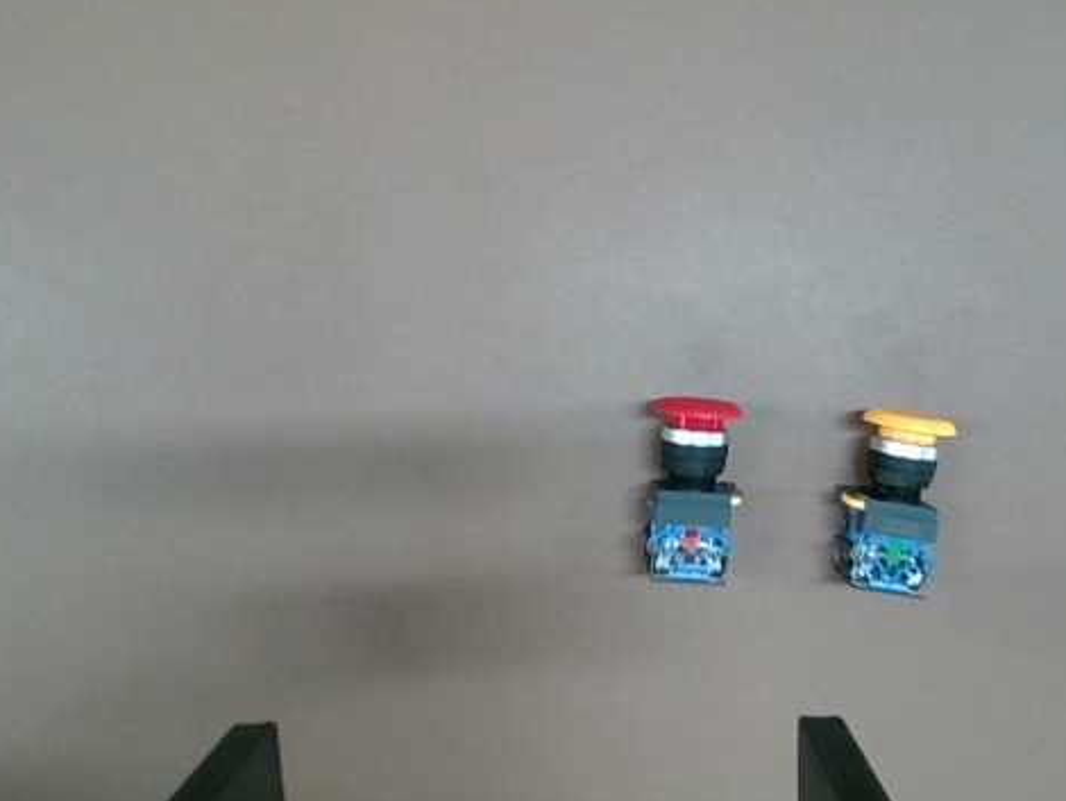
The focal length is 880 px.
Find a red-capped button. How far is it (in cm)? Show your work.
Location: (686, 411)
Endpoints: (651, 409), (737, 418)
Span in the image = sqrt((737 - 651)^2 + (418 - 409)^2) = 86 px
Actual span: about 3.6 cm
Depth = focal length * actual span / span in the image = 880 * 3.6 / 86 = 36.8 cm
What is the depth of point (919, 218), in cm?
39.0
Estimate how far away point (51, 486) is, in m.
0.391
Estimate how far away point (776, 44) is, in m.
0.385
